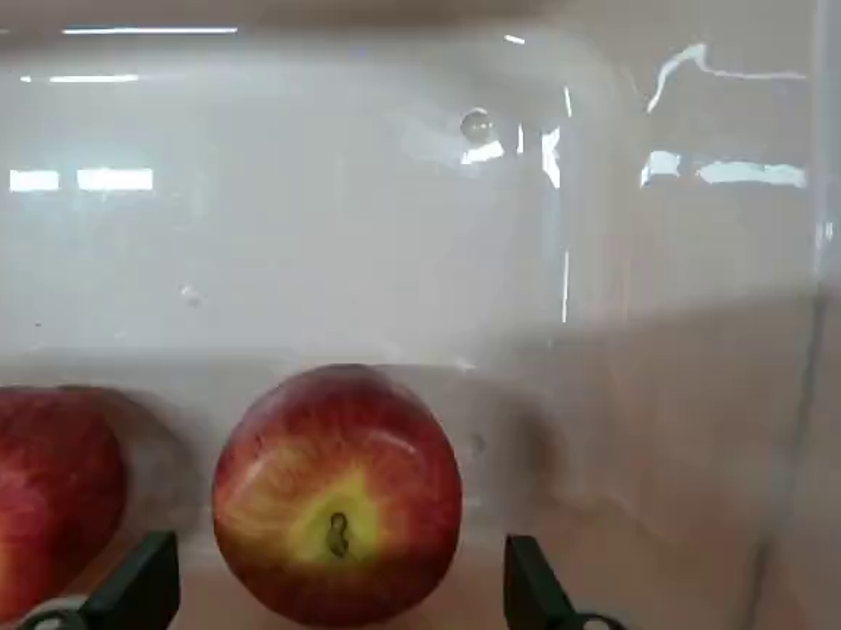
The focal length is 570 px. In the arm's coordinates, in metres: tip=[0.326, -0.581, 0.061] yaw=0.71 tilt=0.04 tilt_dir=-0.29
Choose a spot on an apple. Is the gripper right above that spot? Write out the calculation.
Apple: pixel (337, 501)
Where the gripper would land: (344, 544)
Error right in the picture: about -0.002 m
Error up in the picture: about 0.015 m
Picture right, in the arm's axes = (cos(yaw), sin(yaw)) = (cos(0.71), sin(0.71)) = (0.758, 0.652)
Picture up, in the arm's axes = (-sin(yaw), cos(yaw)) = (-0.652, 0.758)
Move = error right * picture right + error up * picture up = -0.002 * (0.758, 0.652) + 0.015 * (-0.652, 0.758) = (-0.011, 0.010) m
Goal = tip + move = (0.326, -0.581) + (-0.011, 0.010) = (0.315, -0.571) m
Distance to move = sqrt((-0.011)^2 + 0.010^2) = 0.015 m
Lined up (within 0.02 m)? 0.015 < 0.02, so yes
